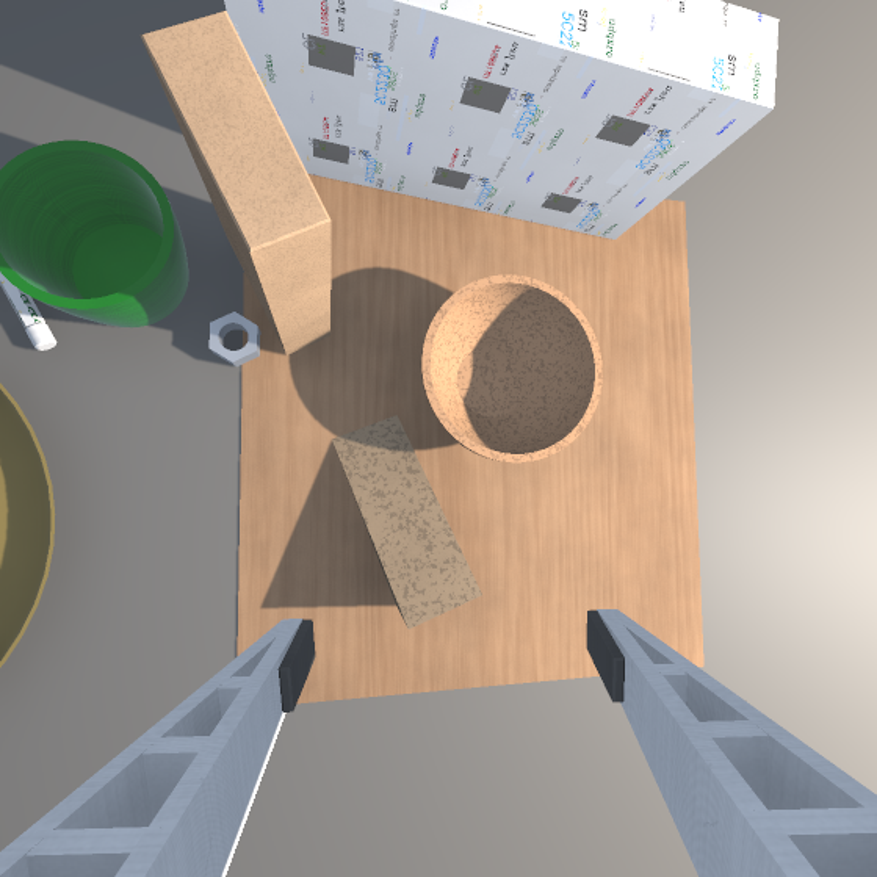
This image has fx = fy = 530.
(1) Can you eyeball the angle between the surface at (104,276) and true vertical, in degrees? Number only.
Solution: 90
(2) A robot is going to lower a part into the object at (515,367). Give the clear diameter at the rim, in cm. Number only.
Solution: 10
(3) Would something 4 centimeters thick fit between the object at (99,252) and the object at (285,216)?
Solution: no
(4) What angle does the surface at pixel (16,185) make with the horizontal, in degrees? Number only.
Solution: 87
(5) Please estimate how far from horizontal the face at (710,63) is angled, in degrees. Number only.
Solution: 0
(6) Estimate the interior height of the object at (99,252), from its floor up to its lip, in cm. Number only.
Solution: 6
